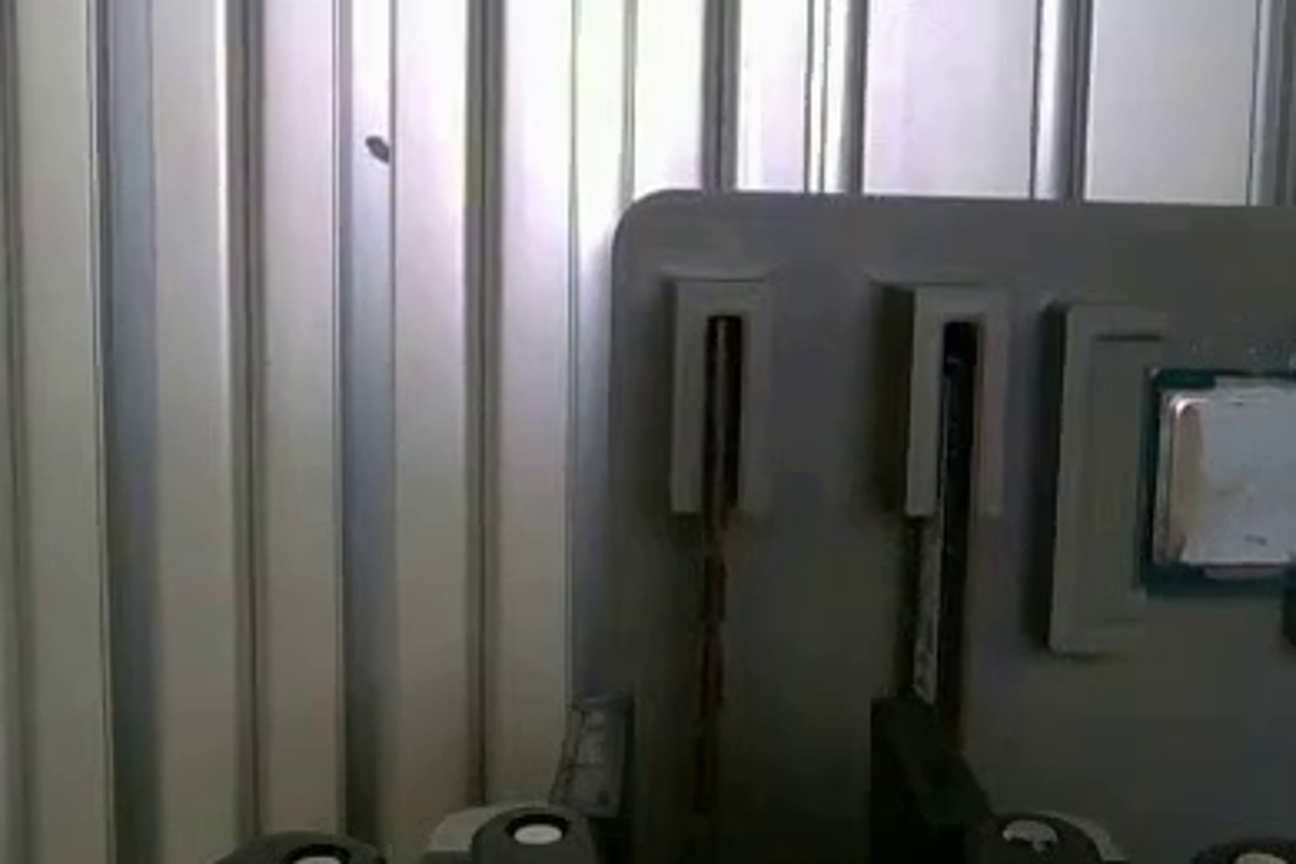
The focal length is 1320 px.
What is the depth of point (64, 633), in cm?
22.7
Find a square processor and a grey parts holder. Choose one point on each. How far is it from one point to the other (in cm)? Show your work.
Square processor: at (1244, 473), depth ≈ 21.5 cm
Grey parts holder: at (1231, 712), depth ≈ 23.1 cm
Gap in the image plane ≈ 4.4 cm
Depth gap = 23.1 − 21.5 = 1.6 cm
Straight-line distance = √(gap in the image plane² + depth gap²) = √(4.4² + 1.6²) = 4.7 cm
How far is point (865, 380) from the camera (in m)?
0.222
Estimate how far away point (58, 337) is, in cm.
22.1
